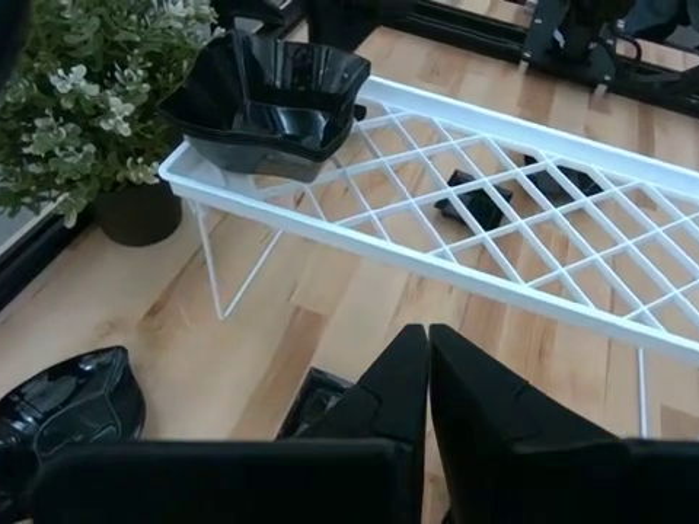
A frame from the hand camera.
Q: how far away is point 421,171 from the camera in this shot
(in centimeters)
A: 48.8 cm
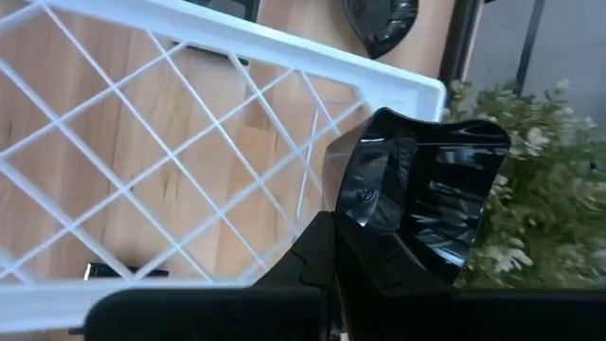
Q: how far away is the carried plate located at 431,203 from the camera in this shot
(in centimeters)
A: 11.5 cm
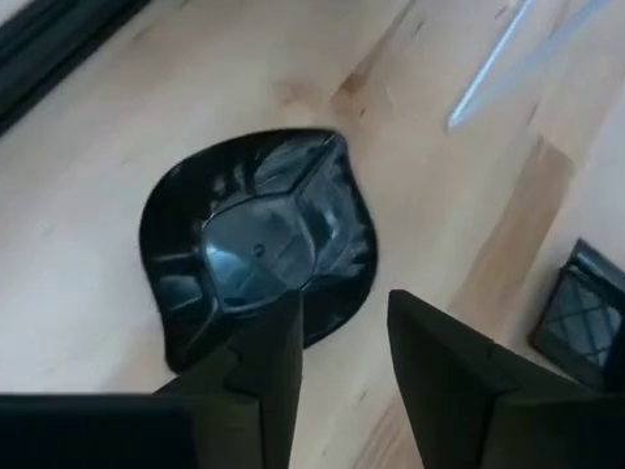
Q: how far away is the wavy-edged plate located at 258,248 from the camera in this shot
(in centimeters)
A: 16.9 cm
